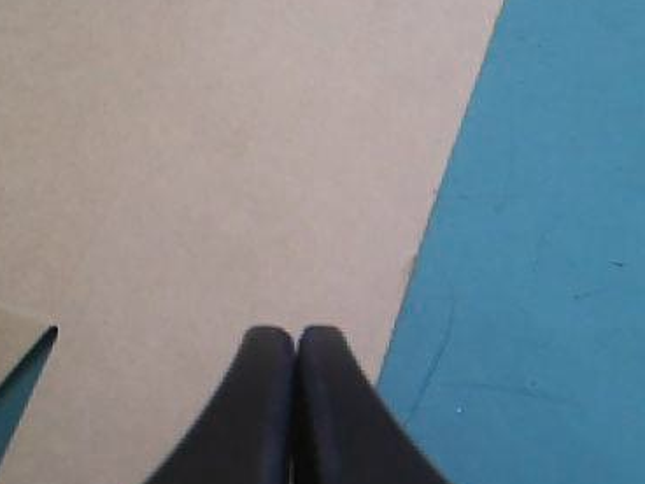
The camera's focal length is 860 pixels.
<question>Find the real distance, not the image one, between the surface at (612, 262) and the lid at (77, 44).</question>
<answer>19.8 centimeters</answer>
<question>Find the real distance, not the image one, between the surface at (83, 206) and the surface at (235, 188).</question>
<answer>5.1 centimeters</answer>
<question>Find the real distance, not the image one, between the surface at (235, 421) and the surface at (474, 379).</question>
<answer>19.4 centimeters</answer>
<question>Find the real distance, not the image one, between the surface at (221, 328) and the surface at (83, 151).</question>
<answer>7.8 centimeters</answer>
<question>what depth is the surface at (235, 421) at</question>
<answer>Roughly 9.3 centimeters.</answer>
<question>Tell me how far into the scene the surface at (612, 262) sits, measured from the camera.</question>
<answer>Roughly 29.3 centimeters from the viewpoint.</answer>
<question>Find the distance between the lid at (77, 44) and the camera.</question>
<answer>30.1 centimeters or so.</answer>
